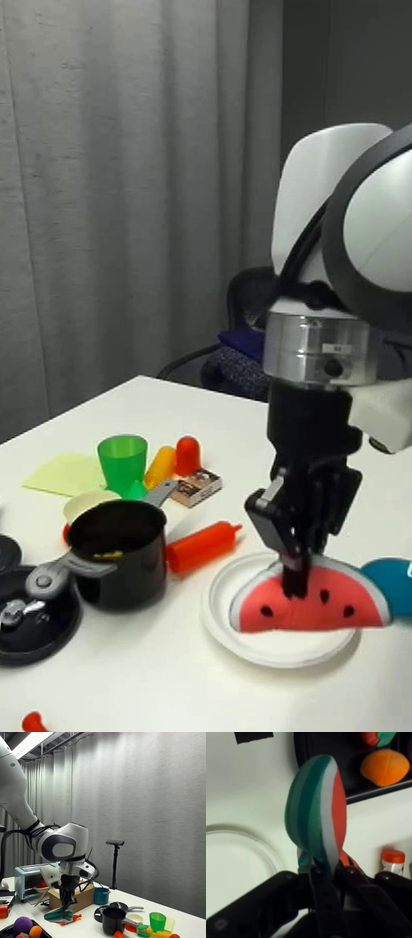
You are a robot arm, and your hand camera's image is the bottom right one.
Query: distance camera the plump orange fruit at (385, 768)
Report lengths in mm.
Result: 288 mm
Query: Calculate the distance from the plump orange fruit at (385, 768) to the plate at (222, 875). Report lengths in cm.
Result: 27.5 cm
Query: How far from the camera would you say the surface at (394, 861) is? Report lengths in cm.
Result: 35.5 cm
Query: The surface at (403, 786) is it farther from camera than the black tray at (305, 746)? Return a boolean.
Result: True
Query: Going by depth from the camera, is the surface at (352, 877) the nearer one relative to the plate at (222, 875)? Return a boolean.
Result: True
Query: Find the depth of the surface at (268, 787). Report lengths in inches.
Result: 11.7 in
